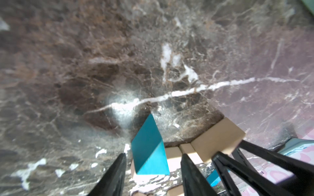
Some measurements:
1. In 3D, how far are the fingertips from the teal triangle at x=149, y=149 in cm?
1.6 cm
